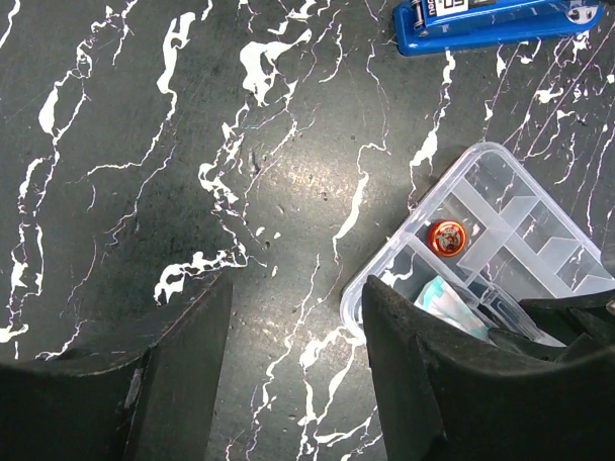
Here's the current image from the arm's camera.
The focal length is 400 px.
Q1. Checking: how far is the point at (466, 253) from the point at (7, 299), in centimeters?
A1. ~30.5 centimeters

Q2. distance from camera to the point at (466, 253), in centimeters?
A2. ~28.7 centimeters

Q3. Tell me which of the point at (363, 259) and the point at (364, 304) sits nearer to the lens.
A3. the point at (364, 304)

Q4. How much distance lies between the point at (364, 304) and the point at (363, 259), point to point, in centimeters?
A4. ~13.4 centimeters

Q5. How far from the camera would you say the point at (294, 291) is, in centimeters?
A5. ~26.8 centimeters

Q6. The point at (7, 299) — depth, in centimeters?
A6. ~23.8 centimeters

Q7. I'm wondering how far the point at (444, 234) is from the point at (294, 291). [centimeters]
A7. ~11.1 centimeters

